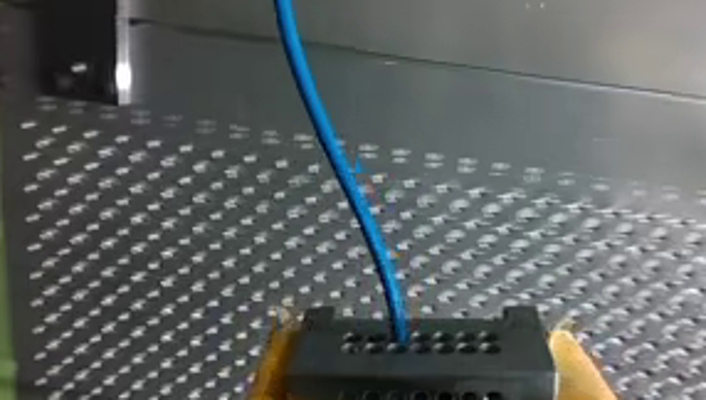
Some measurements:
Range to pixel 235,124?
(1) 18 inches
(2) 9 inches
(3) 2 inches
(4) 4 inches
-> (1) 18 inches
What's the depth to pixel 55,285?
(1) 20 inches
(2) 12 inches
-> (1) 20 inches
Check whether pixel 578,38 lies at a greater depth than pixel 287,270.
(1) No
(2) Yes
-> (1) No
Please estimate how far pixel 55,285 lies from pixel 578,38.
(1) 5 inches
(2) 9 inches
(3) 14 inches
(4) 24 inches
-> (3) 14 inches
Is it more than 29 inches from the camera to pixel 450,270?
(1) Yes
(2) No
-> (2) No
